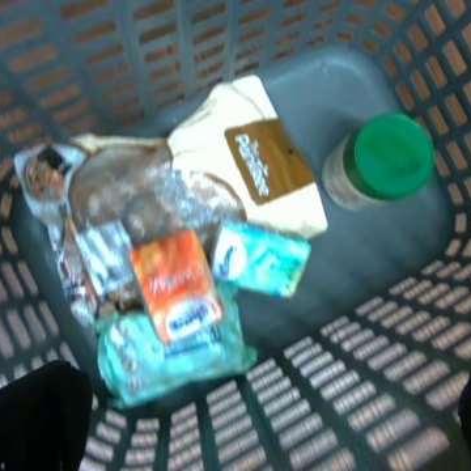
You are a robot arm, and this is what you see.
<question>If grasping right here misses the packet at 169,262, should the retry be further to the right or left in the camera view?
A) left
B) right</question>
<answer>A)</answer>
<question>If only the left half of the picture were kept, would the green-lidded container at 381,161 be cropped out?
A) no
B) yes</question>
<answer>B)</answer>
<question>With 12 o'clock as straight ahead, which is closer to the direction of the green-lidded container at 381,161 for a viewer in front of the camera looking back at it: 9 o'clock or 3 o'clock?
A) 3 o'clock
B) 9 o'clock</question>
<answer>B)</answer>
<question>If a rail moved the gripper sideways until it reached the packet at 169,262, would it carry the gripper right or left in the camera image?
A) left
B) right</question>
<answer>A)</answer>
